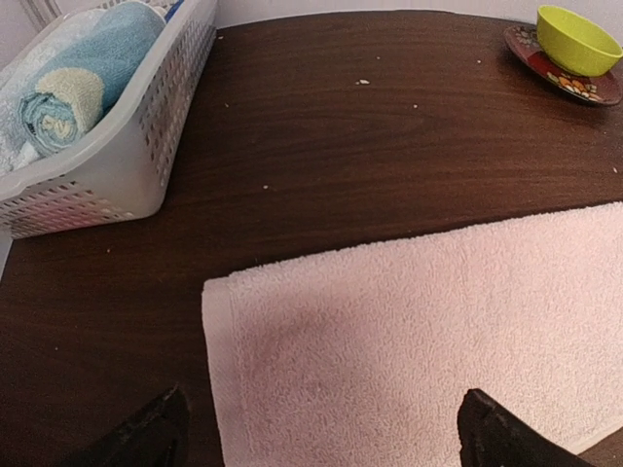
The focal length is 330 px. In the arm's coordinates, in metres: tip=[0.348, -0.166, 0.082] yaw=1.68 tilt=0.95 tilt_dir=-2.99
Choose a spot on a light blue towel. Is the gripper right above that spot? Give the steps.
Light blue towel: pixel (81, 83)
Spot straight below the gripper: (331, 413)
Gap right in the picture ≈ -0.120 m
Gap up in the picture ≈ 0.130 m
Picture right, in the arm's axes = (cos(yaw), sin(yaw)) = (cos(1.68), sin(1.68)) = (-0.109, 0.994)
Picture up, in the arm's axes = (-sin(yaw), cos(yaw)) = (-0.994, -0.109)
Move = gap right × picture right + gap up × picture up = -0.120 × (-0.109, 0.994) + 0.130 × (-0.994, -0.109) = (-0.116, -0.133) m
New position = tip + move = (0.348, -0.166) + (-0.116, -0.133) = (0.232, -0.299) m
Distance to move = √((-0.116)² + (-0.133)²) = 0.176 m
Lined up (within 0.02 m)? 0.176 ≥ 0.02, so no
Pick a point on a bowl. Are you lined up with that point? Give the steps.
Bowl: pixel (576, 44)
Spot straight below the gripper: (331, 413)
Gap right in the picture ≈ 0.260 m
Gap up in the picture ≈ 0.285 m
Picture right, in the arm's axes = (cos(yaw), sin(yaw)) = (cos(1.68), sin(1.68)) = (-0.109, 0.994)
Picture up, in the arm's axes = (-sin(yaw), cos(yaw)) = (-0.994, -0.109)
Move = gap right × picture right + gap up × picture up = 0.260 × (-0.109, 0.994) + 0.285 × (-0.994, -0.109) = (-0.312, 0.227) m
New position = tip + move = (0.348, -0.166) + (-0.312, 0.227) = (0.036, 0.061) m
Distance to move = √((-0.312)² + 0.227²) = 0.386 m
Lined up (within 0.02 m)? 0.386 ≥ 0.02, so no
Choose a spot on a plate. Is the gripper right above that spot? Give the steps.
Plate: pixel (576, 87)
Spot straight below the gripper: (331, 413)
Gap right in the picture ≈ 0.277 m
Gap up in the picture ≈ 0.276 m
Picture right, in the arm's axes = (cos(yaw), sin(yaw)) = (cos(1.68), sin(1.68)) = (-0.109, 0.994)
Picture up, in the arm's axes = (-sin(yaw), cos(yaw)) = (-0.994, -0.109)
Move = gap right × picture right + gap up × picture up = 0.277 × (-0.109, 0.994) + 0.276 × (-0.994, -0.109) = (-0.305, 0.245) m
New position = tip + move = (0.348, -0.166) + (-0.305, 0.245) = (0.043, 0.079) m
Distance to move = √((-0.305)² + 0.245²) = 0.391 m
Lined up (within 0.02 m)? 0.391 ≥ 0.02, so no
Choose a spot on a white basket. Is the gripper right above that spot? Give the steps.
White basket: pixel (109, 179)
Spot straight below the gripper: (331, 413)
Gap right in the picture ≈ -0.122 m
Gap up in the picture ≈ 0.109 m
Picture right, in the arm's axes = (cos(yaw), sin(yaw)) = (cos(1.68), sin(1.68)) = (-0.109, 0.994)
Picture up, in the arm's axes = (-sin(yaw), cos(yaw)) = (-0.994, -0.109)
Move = gap right × picture right + gap up × picture up = -0.122 × (-0.109, 0.994) + 0.109 × (-0.994, -0.109) = (-0.095, -0.133) m
New position = tip + move = (0.348, -0.166) + (-0.095, -0.133) = (0.253, -0.299) m
Distance to move = √((-0.095)² + (-0.133)²) = 0.163 m
Lined up (within 0.02 m)? 0.163 ≥ 0.02, so no
